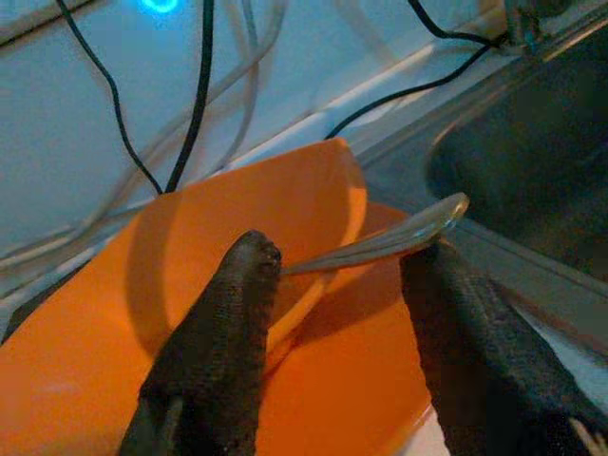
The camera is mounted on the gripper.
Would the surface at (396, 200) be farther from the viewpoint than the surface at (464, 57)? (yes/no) No
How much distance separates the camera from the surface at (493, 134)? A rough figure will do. 33 centimetres
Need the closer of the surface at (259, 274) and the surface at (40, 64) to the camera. The surface at (259, 274)
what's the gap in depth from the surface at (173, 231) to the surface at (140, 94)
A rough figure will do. 5 centimetres
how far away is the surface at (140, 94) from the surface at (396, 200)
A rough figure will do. 22 centimetres
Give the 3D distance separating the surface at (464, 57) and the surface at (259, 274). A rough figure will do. 40 centimetres
